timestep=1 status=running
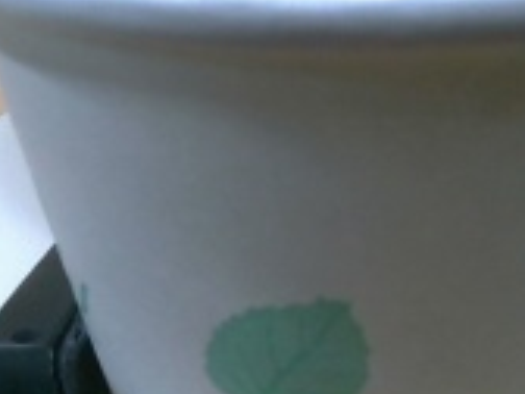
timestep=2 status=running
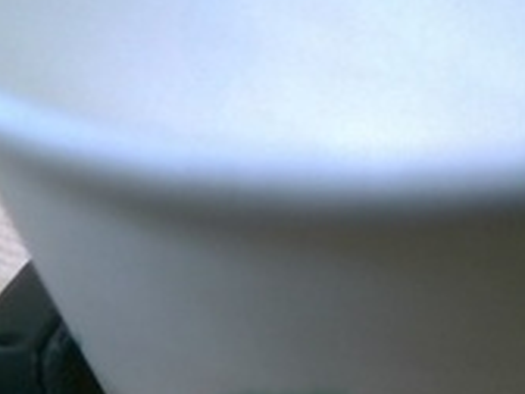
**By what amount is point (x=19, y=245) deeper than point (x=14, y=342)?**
About 0.070 meters

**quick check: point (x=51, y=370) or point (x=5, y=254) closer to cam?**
Point (x=51, y=370)

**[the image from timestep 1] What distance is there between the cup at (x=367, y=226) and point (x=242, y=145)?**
About 0.010 meters

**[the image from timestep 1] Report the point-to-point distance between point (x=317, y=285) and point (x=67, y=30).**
About 0.023 meters

